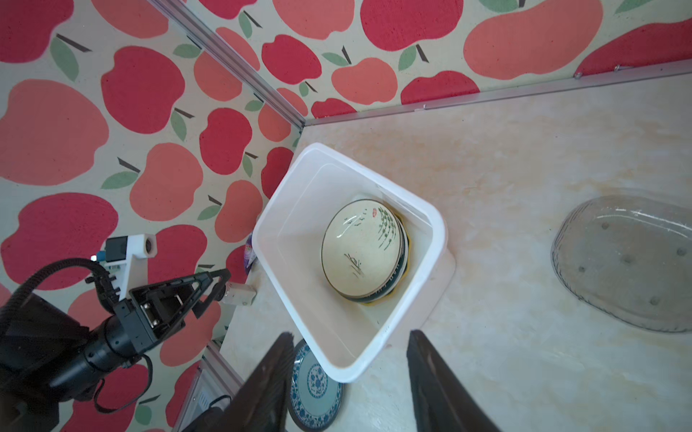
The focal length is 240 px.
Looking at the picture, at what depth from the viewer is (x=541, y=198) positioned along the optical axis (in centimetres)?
38.5

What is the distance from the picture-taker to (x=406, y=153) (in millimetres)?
564

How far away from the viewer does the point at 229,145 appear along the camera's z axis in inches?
28.75

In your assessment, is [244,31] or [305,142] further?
[305,142]

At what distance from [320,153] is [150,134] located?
0.445 meters

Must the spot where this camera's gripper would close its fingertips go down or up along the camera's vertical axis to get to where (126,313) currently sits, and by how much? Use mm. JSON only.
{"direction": "down", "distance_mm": 64}

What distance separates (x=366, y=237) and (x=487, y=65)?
393 millimetres

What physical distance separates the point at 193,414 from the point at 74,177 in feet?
2.056

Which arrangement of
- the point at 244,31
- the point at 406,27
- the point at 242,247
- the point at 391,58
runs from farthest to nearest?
the point at 242,247 → the point at 244,31 → the point at 391,58 → the point at 406,27

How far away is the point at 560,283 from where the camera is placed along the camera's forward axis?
33.7cm

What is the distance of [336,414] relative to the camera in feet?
1.431

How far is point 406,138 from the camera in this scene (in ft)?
1.898

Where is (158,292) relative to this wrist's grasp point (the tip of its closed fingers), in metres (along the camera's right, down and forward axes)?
(-0.232, 0.044, 0.201)

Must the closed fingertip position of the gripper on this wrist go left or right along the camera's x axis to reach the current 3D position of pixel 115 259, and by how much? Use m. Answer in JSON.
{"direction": "left", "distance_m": 0.303}

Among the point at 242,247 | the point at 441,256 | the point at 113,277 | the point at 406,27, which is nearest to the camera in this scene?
the point at 441,256

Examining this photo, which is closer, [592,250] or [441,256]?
[441,256]

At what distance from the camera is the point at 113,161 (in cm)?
53.8

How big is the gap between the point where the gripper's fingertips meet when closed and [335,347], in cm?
27.1

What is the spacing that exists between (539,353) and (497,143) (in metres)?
0.326

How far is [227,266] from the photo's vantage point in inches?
29.88

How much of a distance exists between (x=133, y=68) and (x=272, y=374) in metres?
0.752

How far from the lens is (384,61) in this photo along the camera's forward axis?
0.541 metres

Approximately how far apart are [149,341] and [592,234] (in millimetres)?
589

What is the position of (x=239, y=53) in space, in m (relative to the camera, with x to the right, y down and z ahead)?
(-0.297, -0.404, 0.669)

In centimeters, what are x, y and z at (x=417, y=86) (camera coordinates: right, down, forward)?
(16.6, -27.2, 57.0)

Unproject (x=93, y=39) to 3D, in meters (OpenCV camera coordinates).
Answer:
(-0.523, -0.327, 0.498)

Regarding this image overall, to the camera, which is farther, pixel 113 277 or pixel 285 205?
pixel 285 205
